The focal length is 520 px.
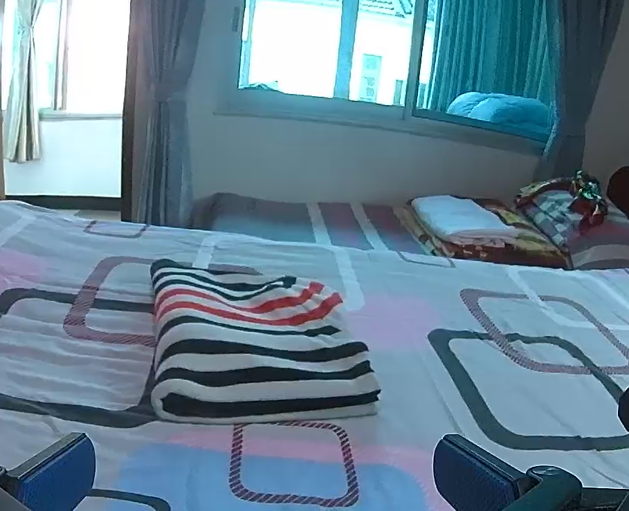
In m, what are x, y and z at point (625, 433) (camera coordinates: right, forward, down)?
(0.377, 0.507, 0.198)

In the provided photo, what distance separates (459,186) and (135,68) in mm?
1592

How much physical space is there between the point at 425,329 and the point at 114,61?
3.49 metres

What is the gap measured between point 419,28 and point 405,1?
0.502 ft

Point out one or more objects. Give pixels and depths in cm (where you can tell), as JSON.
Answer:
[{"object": "striped garment", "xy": [259, 348], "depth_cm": 48.0}, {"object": "bed", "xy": [403, 494], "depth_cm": 38.9}, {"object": "window", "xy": [389, 10]}]

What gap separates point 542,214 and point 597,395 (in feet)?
5.49

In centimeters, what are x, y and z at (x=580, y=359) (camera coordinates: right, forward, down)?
(38.5, 66.0, 13.9)

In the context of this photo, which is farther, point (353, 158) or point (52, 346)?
point (353, 158)

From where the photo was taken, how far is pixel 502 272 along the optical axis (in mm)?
958

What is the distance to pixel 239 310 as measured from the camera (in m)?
0.57

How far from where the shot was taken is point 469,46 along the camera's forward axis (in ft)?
8.17

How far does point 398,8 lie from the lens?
7.369ft

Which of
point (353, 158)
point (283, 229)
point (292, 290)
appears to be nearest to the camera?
point (292, 290)

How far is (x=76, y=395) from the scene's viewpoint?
0.44 meters

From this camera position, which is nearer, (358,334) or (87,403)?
(87,403)

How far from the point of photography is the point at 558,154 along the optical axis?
7.731 ft

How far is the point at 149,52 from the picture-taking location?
1.93m

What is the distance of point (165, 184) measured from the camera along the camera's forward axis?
2106 mm
